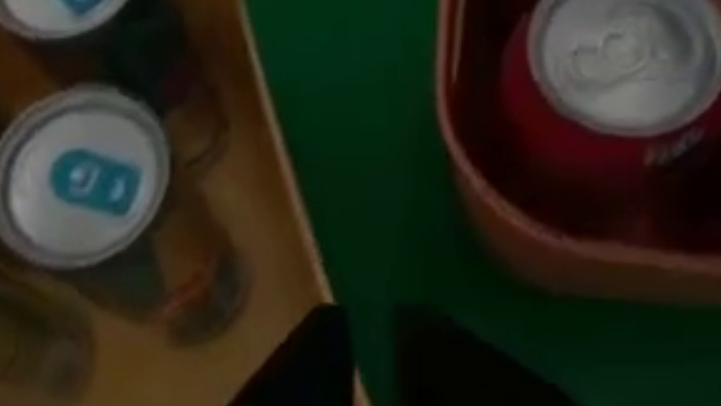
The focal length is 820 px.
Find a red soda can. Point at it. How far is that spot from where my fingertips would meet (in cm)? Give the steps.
Where the fingertips would meet: pixel (361, 341), depth ≈ 11.0 cm
Red soda can: pixel (618, 51), depth ≈ 23.2 cm
Forward = object depth - fingertip depth = 23.2 - 11.0 = 12.2 cm
Right of the fingertips ≈ 8.5 cm
Down from the fingertips ≈ -6.1 cm
Distance = √(forward² + right² + down²) = √(12.2² + 8.5² + (-6.1)²) = 16.1 cm
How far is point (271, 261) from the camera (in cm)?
34.8
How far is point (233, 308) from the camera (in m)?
0.332
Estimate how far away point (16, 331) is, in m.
0.277
